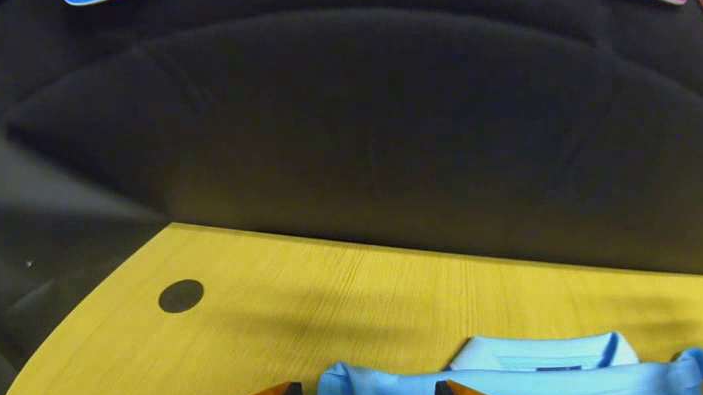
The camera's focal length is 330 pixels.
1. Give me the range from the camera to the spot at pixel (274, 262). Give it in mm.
322 mm
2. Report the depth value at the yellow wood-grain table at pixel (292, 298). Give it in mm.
274 mm
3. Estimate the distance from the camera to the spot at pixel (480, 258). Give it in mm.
316 mm
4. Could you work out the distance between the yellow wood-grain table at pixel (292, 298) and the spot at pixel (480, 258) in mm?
200 mm
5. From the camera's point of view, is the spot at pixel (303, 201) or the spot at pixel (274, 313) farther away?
the spot at pixel (303, 201)
